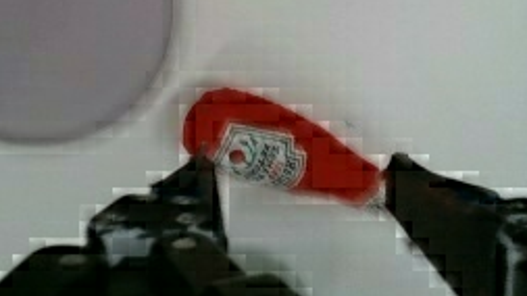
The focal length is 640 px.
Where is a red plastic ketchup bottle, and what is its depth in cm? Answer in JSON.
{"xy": [282, 157], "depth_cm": 55.0}
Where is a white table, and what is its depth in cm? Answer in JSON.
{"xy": [415, 9], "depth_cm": 58.8}
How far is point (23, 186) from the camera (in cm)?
56.9
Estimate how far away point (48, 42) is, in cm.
55.7
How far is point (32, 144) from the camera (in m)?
0.564
